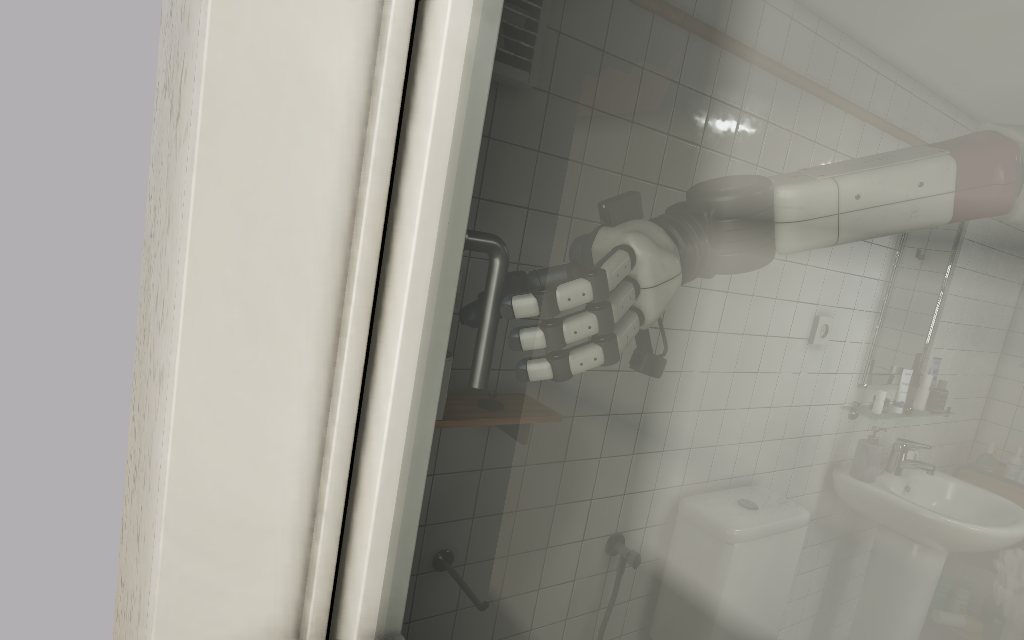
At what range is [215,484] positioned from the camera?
1.172ft

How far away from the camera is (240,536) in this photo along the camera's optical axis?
1.224 feet

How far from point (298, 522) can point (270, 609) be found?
63 mm

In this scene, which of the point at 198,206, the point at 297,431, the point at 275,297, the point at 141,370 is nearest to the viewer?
the point at 198,206

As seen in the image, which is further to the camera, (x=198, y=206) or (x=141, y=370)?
(x=141, y=370)

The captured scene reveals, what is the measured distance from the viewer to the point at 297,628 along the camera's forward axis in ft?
1.344

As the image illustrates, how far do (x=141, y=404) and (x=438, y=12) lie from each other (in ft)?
1.569

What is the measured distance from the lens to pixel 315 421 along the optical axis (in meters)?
0.383

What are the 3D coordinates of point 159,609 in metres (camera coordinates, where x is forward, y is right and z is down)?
(0.356, -0.213, 0.175)

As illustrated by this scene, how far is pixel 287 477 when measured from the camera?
381 mm

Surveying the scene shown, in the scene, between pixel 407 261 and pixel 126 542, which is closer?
pixel 407 261

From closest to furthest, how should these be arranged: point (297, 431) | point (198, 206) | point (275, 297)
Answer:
point (198, 206) → point (275, 297) → point (297, 431)

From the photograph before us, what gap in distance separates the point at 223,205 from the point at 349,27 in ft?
0.410

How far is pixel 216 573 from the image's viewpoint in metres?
0.370

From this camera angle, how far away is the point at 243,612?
0.386 meters

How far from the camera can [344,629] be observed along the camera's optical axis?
0.395 metres

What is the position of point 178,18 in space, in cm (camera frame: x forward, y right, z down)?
(46.4, -26.2, -23.7)

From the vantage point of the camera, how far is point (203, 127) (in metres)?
0.312

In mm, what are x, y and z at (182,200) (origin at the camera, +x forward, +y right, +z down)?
(351, -196, -71)

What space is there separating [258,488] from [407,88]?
0.266m

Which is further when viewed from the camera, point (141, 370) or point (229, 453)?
point (141, 370)

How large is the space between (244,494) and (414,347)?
0.469 feet

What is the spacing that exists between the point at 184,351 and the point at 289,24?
19.0 centimetres
